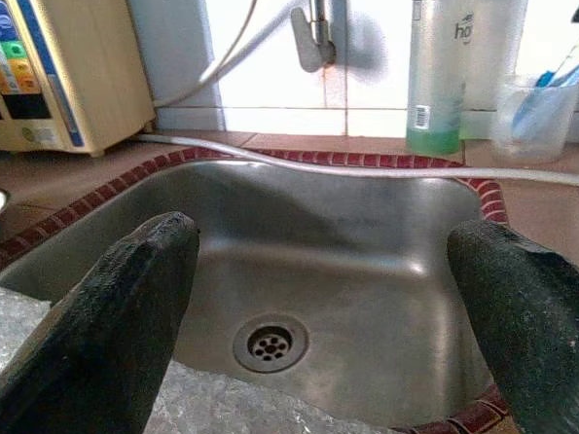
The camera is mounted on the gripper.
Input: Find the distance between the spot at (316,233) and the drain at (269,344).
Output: 15.2 centimeters.
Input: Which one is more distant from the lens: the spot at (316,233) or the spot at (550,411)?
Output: The spot at (316,233).
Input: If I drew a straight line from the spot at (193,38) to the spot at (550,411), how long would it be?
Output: 57.7 centimeters.
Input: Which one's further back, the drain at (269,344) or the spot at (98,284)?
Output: The drain at (269,344).
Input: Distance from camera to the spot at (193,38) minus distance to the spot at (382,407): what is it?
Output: 17.0 centimeters.
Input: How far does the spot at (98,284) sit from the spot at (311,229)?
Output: 44.9 centimeters.
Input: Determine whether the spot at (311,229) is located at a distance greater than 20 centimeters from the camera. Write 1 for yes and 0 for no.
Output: 1
